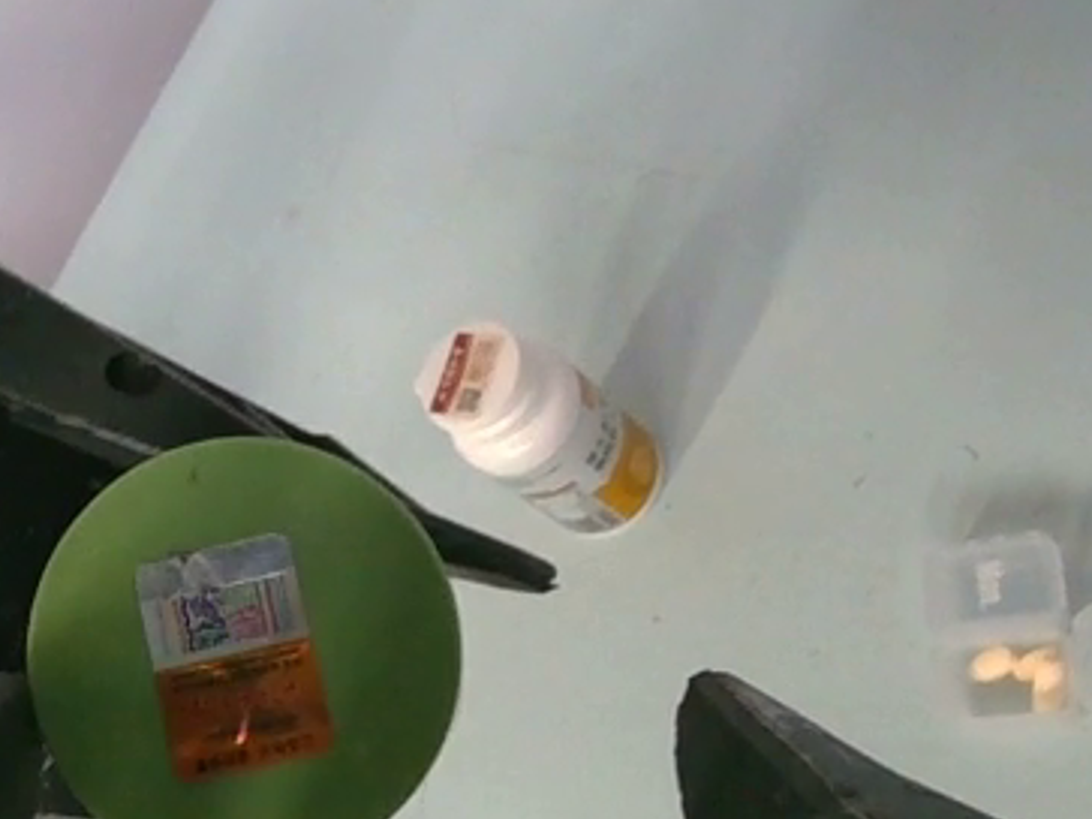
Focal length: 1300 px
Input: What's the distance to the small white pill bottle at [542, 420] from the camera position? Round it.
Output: roughly 44 cm
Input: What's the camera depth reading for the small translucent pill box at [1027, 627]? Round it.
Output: roughly 40 cm
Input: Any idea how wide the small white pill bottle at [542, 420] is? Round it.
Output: roughly 5 cm
